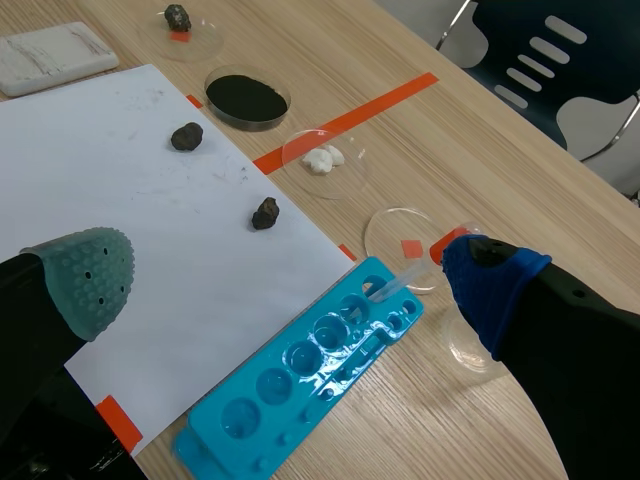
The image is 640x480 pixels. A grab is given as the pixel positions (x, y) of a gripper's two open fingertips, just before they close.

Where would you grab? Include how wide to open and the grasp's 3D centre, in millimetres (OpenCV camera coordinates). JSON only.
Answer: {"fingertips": [[175, 128], [200, 155]], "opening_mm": 39, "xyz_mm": [-127, -88, 358]}

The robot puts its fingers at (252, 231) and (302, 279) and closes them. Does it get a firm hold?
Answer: No

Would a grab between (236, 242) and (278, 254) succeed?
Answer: No

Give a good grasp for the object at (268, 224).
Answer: [[248, 205], [283, 232]]

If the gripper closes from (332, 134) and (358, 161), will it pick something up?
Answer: No

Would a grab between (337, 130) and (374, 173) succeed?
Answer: No

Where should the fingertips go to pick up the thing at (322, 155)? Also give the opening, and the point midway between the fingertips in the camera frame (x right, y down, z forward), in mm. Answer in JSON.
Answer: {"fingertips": [[307, 146], [341, 177]], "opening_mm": 49, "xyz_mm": [-2, -77, 395]}

